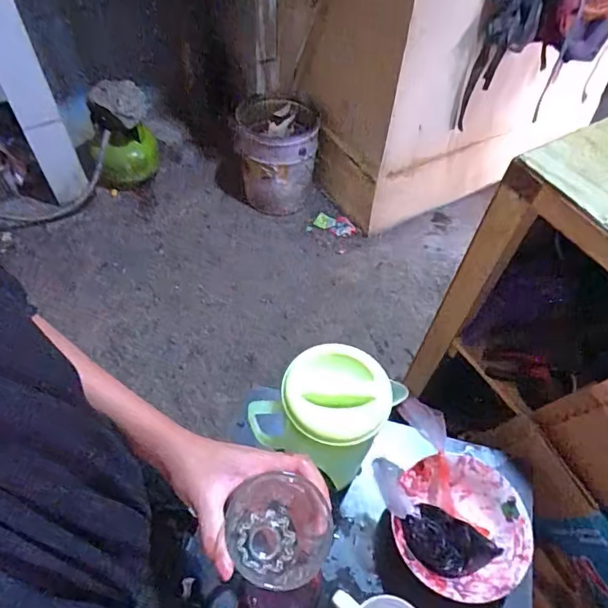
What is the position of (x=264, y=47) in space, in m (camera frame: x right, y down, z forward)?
(-0.149, -0.977, 1.882)

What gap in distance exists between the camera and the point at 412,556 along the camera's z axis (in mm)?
543

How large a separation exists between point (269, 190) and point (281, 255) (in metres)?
0.236

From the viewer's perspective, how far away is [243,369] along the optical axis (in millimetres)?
1516

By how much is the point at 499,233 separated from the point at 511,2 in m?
1.023

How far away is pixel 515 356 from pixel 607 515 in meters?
0.238

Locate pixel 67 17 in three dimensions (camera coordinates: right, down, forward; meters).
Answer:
(-0.745, -0.901, 1.554)

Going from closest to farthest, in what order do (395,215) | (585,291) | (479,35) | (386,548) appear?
(386,548) < (585,291) < (479,35) < (395,215)

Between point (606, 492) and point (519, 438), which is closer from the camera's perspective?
point (606, 492)

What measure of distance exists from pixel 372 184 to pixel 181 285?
0.723 metres

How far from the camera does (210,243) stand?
5.608 feet

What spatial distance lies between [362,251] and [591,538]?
1.212m

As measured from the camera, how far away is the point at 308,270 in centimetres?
169.5

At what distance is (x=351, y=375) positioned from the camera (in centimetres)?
50.3

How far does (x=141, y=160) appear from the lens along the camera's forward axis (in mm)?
1757

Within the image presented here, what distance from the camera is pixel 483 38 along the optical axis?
53.27 inches

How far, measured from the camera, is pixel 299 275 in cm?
168.5

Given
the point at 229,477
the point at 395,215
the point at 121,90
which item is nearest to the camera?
the point at 229,477

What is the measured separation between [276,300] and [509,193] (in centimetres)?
113.1

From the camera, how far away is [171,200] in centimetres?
175.1

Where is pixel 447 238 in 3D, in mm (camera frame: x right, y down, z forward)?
(504, -231, 1729)

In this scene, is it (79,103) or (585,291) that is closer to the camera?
(585,291)

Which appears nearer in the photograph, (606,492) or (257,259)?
(606,492)
